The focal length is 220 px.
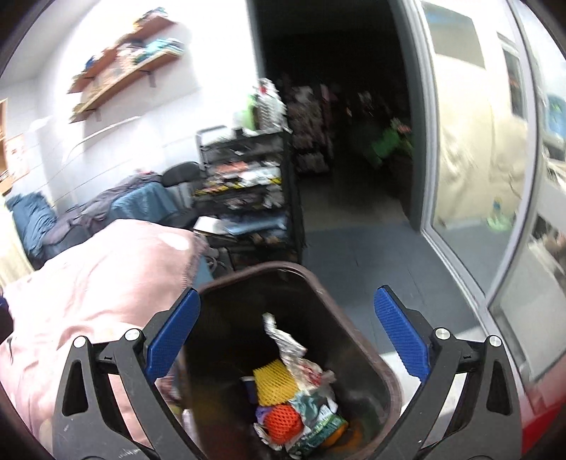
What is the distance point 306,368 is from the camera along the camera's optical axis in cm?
30.9

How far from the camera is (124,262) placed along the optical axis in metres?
0.285

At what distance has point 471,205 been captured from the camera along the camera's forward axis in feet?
4.016

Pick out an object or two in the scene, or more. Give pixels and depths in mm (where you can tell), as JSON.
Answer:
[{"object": "brown trash bin", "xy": [357, 357], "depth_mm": 204}, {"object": "green packet", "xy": [324, 425]}]

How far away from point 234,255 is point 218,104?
90.6 centimetres

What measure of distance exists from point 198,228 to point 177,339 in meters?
0.763

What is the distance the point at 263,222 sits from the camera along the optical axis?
33.33 inches

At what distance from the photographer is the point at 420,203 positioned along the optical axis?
1.330m

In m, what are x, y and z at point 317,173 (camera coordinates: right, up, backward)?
(0.456, 0.828, -3.215)

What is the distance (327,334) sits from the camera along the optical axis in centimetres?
27.6

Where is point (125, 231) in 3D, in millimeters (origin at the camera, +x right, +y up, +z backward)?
(-363, -6, -390)

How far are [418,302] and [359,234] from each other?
74.7 cm

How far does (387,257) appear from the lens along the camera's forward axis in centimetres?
127.7

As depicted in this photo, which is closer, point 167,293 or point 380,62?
point 167,293

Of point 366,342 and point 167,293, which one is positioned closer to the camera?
point 366,342

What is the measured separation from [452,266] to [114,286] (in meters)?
1.484

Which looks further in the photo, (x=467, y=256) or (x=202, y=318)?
(x=467, y=256)

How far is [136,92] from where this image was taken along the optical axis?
106.4cm
